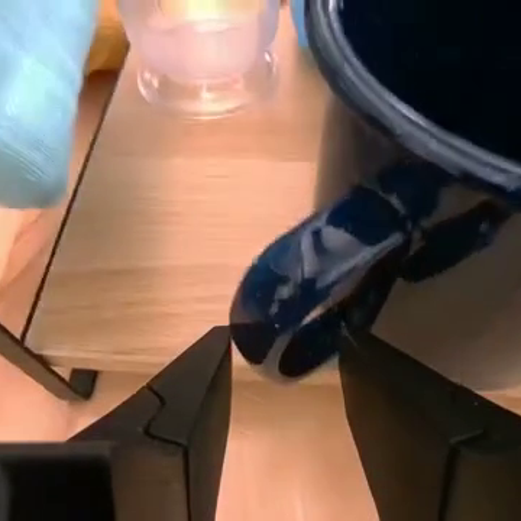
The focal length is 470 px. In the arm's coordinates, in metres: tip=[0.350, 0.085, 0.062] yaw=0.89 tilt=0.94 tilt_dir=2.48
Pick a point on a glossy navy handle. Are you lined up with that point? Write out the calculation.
Glossy navy handle: at (313, 282)
Going straight down, the gripper lands at: (293, 343)
Error right in the image ≈ 0.003 m
Error up in the image ≈ 0.004 m
Image right, in the arm's axes = (cos(yaw), sin(yaw)) = (cos(0.89), sin(0.89)) = (0.629, 0.777)
Image up, in the arm's axes = (-sin(yaw), cos(yaw)) = (-0.777, 0.629)
Move = error right × image right + error up × image up = 0.003 × (0.629, 0.777) + 0.004 × (-0.777, 0.629) = (-0.001, 0.005) m
Target = tip + move = (0.350, 0.085) + (-0.001, 0.005) = (0.349, 0.090) m
Distance to move = √((-0.001)² + 0.005²) = 0.005 m
Lined up (within 0.02 m)? 0.005 < 0.02, so yes
